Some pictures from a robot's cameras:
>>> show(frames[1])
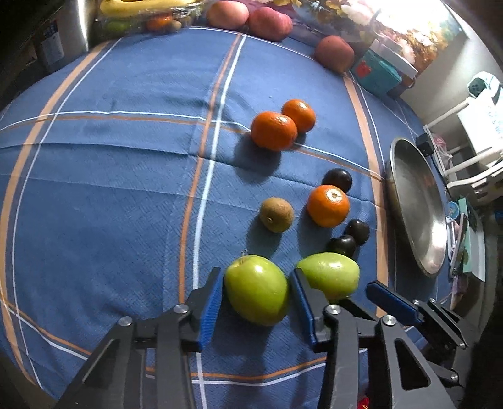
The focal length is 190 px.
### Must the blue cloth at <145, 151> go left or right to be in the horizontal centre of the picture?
Right.

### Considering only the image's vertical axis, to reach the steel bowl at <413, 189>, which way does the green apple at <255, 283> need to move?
Up.

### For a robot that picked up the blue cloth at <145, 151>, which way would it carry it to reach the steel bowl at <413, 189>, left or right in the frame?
Right.

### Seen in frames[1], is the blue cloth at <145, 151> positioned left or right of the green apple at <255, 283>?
Left.

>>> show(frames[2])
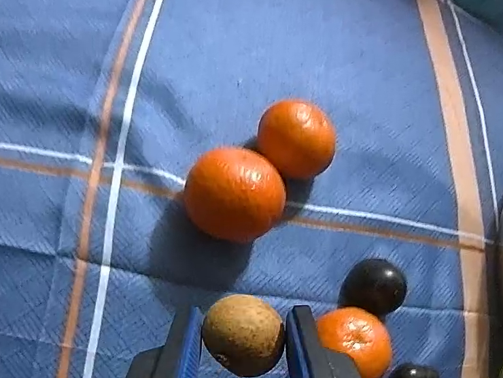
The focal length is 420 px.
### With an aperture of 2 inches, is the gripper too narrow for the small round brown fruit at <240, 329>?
No.

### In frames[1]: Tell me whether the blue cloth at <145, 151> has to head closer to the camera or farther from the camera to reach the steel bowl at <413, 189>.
Farther.

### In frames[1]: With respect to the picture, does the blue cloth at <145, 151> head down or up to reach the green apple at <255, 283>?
Down.

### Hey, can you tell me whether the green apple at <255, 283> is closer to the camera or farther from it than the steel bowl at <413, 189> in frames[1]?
Closer.

